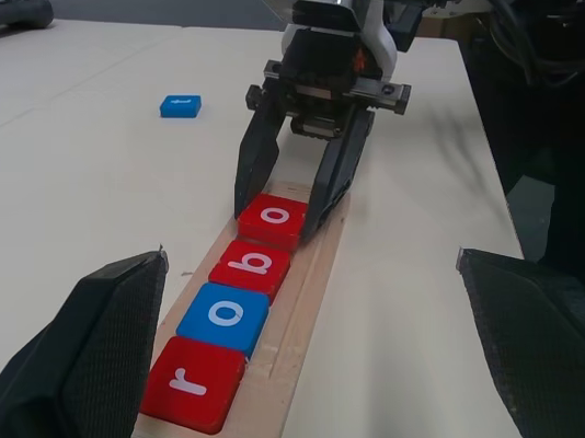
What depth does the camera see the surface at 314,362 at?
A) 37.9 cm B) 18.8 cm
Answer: B
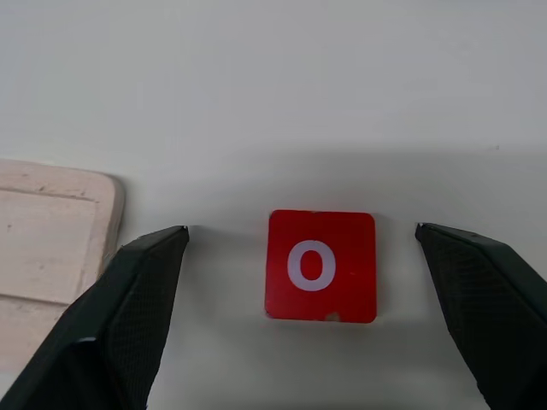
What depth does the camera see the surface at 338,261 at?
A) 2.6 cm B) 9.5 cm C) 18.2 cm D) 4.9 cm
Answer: B
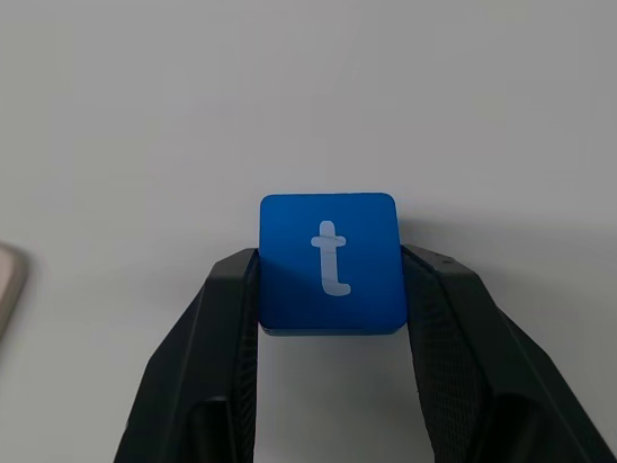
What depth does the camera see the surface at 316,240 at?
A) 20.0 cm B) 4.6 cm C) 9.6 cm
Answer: C
